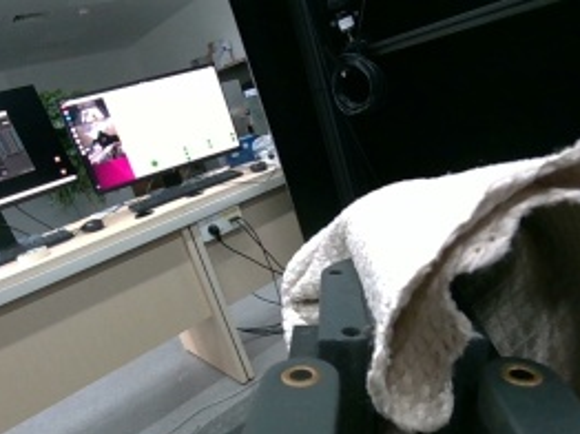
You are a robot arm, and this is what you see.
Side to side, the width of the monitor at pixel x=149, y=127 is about 0.34 metres.
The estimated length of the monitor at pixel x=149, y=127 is 0.58 metres.
